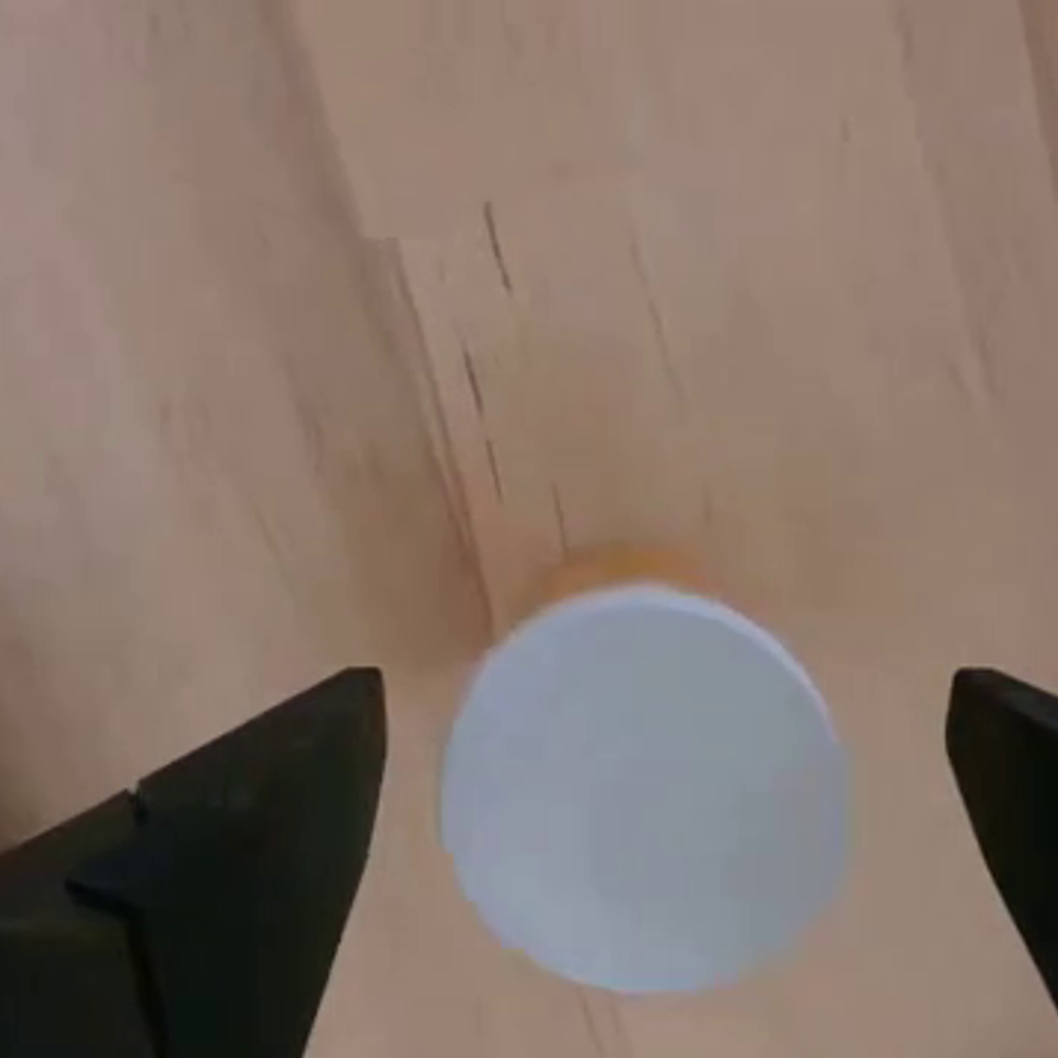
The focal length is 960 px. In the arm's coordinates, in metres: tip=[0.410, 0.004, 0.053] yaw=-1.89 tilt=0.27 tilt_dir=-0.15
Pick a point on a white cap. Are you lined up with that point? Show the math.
White cap: pixel (647, 783)
Going straight down, the gripper lands at: (680, 704)
Gap right in the image ≈ -0.003 m
Gap up in the image ≈ -0.005 m
Image right, in the arm's axes = (cos(yaw), sin(yaw)) = (cos(-1.89), sin(-1.89)) = (-0.314, -0.949)
Image up, in the arm's axes = (-sin(yaw), cos(yaw)) = (0.949, -0.314)
Move = gap right × image right + gap up × image up = -0.003 × (-0.314, -0.949) + (-0.005) × (0.949, -0.314) = (-0.004, 0.004) m
New position = tip + move = (0.410, 0.004) + (-0.004, 0.004) = (0.406, 0.008) m
Length of the move = √((-0.004)² + 0.004²) = 0.006 m
Lined up (within 0.02 m)? 0.006 < 0.02, so yes
